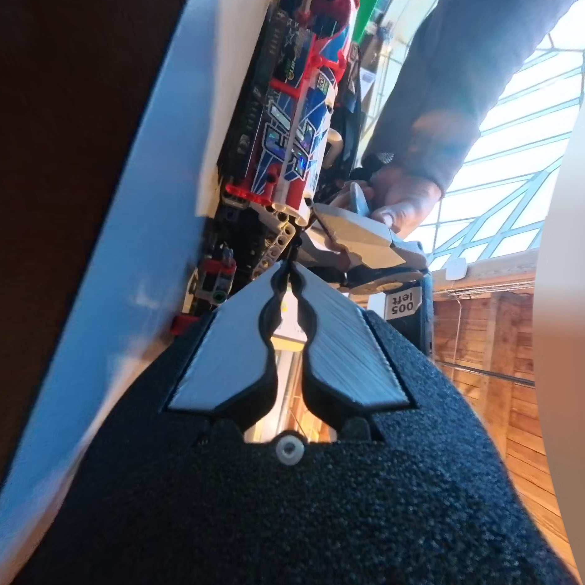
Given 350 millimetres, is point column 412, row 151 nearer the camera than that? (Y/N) Y
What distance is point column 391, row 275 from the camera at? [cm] Estimated at 21.2 centimetres.
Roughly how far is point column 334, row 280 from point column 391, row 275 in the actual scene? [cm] Around 5.0 centimetres, point to point.
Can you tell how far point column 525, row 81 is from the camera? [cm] 445.1 centimetres.
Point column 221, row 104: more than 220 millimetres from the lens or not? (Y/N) N
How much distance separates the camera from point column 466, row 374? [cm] Looks like 291.5 centimetres.
